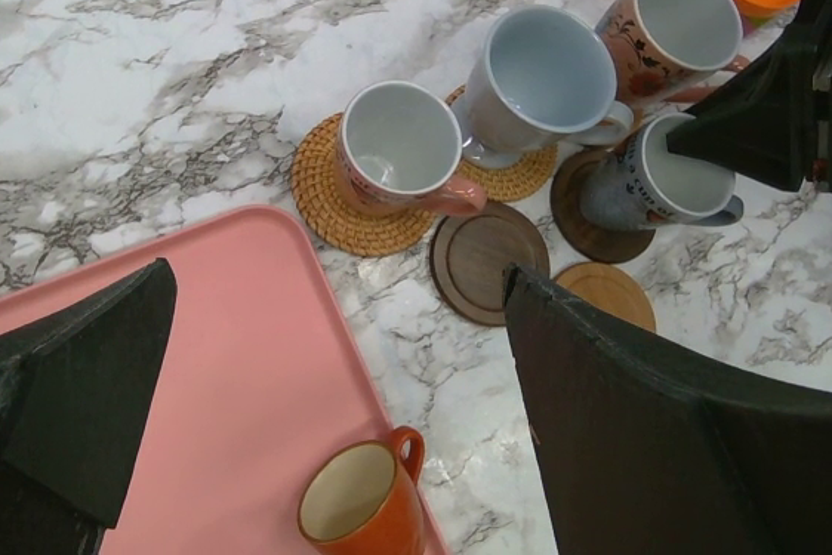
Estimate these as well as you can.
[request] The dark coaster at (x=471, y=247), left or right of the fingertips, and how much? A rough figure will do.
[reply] 8 cm right
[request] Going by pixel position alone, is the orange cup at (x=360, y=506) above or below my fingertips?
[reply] below
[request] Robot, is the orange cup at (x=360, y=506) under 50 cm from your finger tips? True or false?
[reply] true
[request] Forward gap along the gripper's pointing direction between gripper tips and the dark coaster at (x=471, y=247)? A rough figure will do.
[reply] 16 cm
